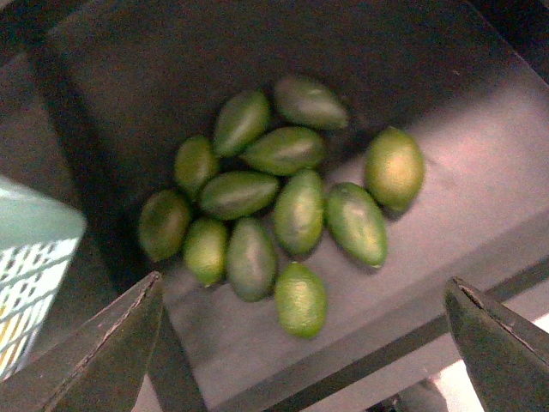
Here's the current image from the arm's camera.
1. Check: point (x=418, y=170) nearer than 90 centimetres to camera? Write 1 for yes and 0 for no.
1
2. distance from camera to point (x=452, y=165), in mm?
394
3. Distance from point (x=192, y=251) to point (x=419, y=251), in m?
0.258
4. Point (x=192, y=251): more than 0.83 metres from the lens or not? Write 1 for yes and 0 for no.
0
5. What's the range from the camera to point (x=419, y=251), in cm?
37.7
